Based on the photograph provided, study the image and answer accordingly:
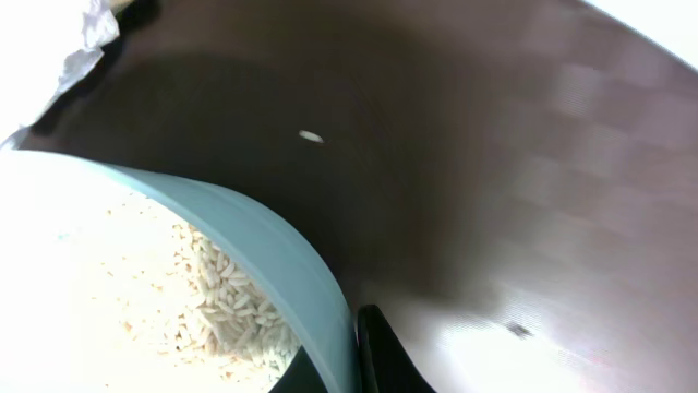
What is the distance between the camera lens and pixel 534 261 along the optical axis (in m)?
0.101

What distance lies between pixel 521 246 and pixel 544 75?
47 millimetres

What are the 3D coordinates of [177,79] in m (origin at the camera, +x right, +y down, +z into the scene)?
(-0.053, -0.036, 0.107)

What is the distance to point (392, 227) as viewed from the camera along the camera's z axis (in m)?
0.105

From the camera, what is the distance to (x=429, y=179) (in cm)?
10.1

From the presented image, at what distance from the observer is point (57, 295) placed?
0.349ft

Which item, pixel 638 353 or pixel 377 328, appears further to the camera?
pixel 638 353

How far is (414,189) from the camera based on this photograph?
10.2 centimetres

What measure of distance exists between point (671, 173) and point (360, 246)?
86 mm

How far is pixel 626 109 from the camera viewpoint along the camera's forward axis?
0.302 ft

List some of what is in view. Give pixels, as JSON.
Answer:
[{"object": "light blue bowl", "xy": [274, 246]}]

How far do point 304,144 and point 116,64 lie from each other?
0.065 metres

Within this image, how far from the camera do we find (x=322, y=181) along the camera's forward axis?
10.6cm

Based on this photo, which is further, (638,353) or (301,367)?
(638,353)

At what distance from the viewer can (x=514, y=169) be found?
0.098 m

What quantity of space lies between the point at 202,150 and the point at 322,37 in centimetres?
4.9

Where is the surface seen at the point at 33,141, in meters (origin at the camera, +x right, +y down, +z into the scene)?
(-0.106, -0.019, 0.116)
